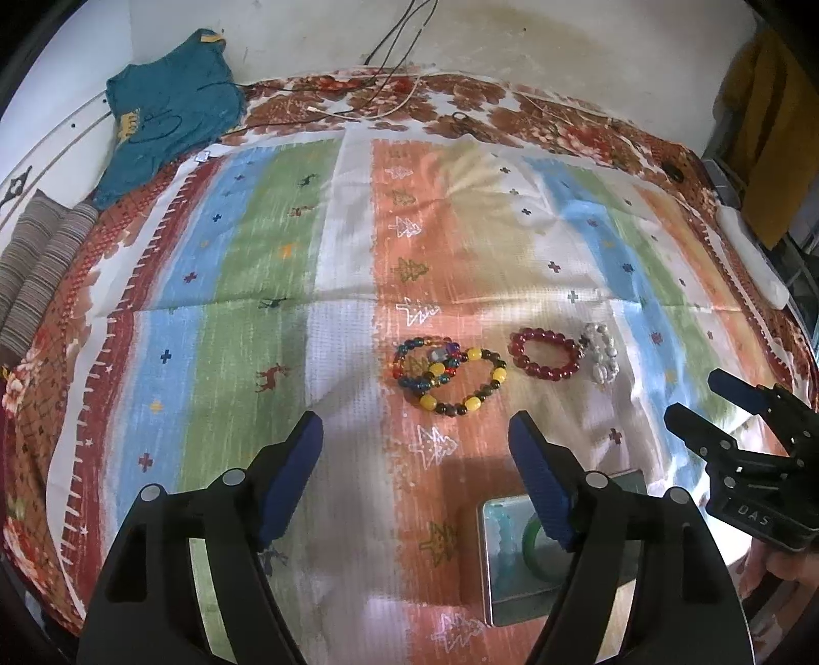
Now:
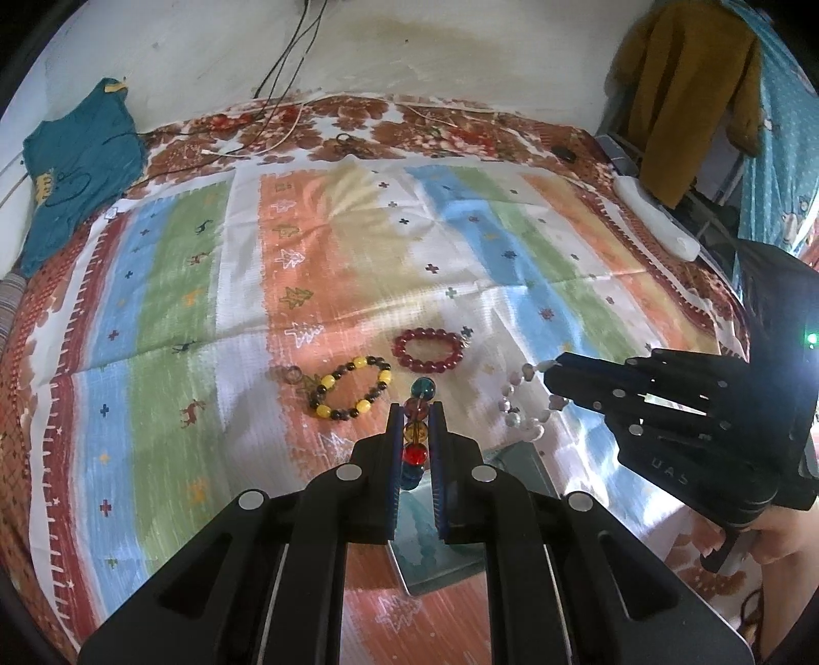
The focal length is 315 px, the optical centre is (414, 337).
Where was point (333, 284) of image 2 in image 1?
[451, 264]
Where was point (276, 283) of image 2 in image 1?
[388, 251]
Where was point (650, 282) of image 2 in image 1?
[743, 323]
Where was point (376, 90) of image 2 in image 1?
[491, 75]
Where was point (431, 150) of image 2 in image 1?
[548, 145]
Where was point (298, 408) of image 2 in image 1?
[399, 394]
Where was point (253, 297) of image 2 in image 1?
[360, 261]
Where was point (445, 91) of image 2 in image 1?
[558, 87]
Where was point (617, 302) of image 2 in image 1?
[716, 338]
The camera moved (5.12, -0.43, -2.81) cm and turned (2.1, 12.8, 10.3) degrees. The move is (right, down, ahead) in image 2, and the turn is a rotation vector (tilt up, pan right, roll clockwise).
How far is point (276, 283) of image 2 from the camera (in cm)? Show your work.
Same point in image 1: (388, 251)
Lens distortion: too large to triangulate
Depth by eye ≈ 37.1 cm
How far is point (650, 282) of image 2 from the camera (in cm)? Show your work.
Same point in image 1: (743, 323)
Lens distortion: too large to triangulate
Depth by eye ≈ 59.0 cm
